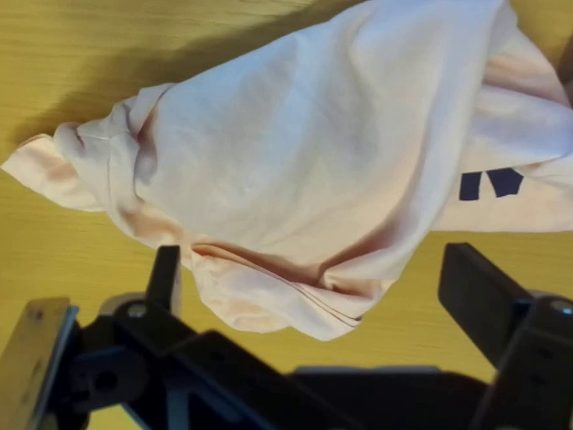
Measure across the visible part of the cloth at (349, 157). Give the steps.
Physical size ~ 13.6 cm
Edges: (305, 28), (392, 282)
Apparent size = sqrt((392 - 305)**2 + (282 - 28)**2) = 268 px
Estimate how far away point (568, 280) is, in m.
0.327
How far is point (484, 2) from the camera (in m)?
0.183
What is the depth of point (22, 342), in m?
0.101
